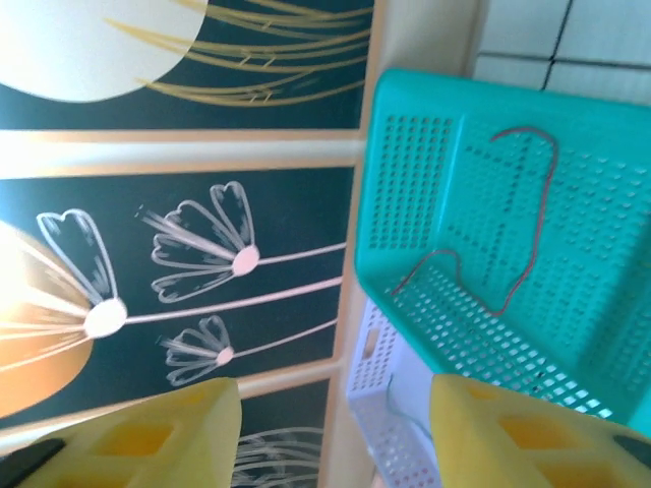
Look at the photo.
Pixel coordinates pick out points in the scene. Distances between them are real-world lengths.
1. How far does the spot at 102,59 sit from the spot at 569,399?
about 49.2 centimeters
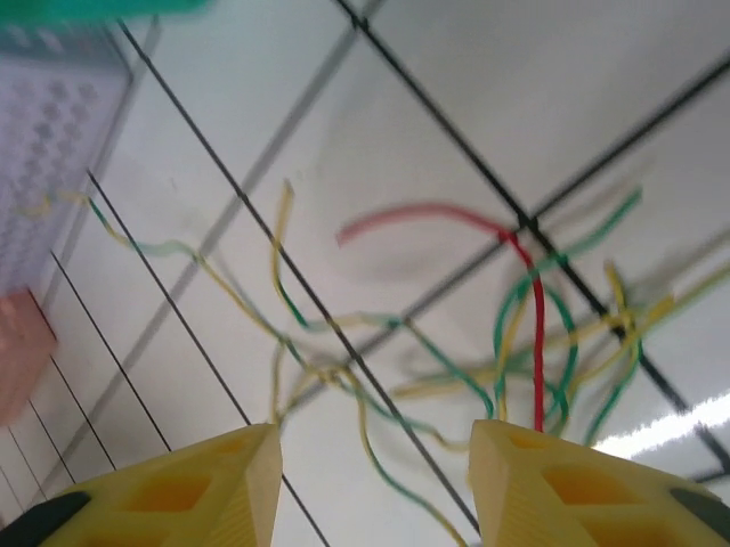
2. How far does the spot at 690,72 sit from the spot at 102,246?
about 33.6 centimeters
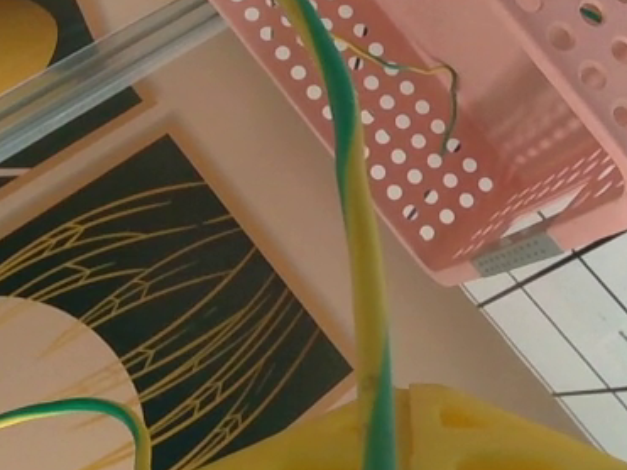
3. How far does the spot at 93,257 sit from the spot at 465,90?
about 43.2 centimeters
